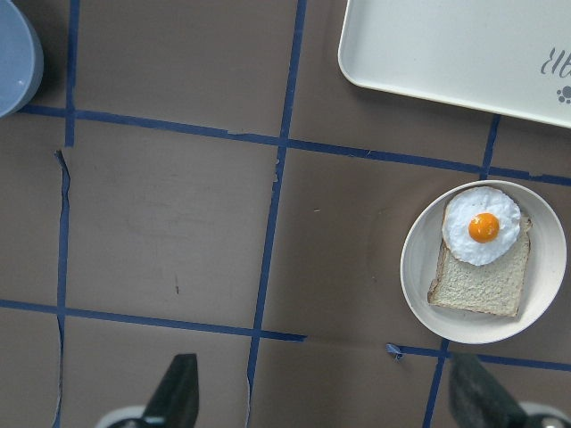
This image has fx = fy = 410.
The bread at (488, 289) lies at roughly 19.5 inches from the camera.
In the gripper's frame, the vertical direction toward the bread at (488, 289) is down.
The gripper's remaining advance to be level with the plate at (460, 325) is 13.4 inches.
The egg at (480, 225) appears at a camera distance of 18.3 inches.
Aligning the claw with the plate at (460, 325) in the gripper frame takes 7.9 inches right and 4.6 inches down.
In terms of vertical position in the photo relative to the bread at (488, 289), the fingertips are further down.
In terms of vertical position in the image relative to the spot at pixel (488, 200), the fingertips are further down.
